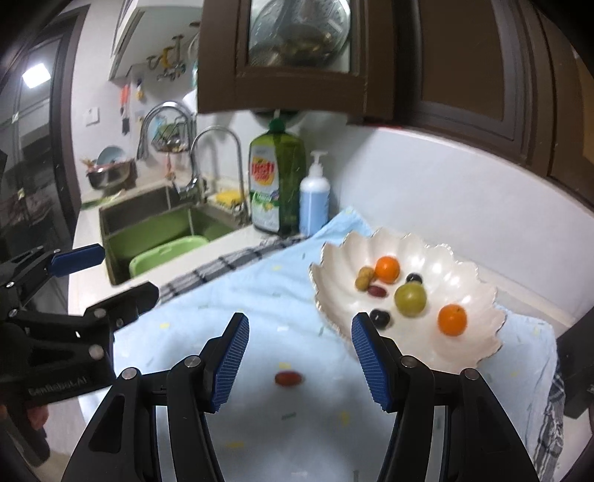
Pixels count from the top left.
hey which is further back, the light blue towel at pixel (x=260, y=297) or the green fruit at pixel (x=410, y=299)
The light blue towel.
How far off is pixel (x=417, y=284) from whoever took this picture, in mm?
~288 mm.
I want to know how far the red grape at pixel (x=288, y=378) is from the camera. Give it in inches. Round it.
~9 in.
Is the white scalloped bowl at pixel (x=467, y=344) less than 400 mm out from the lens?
Yes.
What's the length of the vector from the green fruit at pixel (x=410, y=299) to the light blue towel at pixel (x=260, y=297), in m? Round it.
~0.21 m.
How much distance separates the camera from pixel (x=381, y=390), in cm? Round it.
~7 cm.
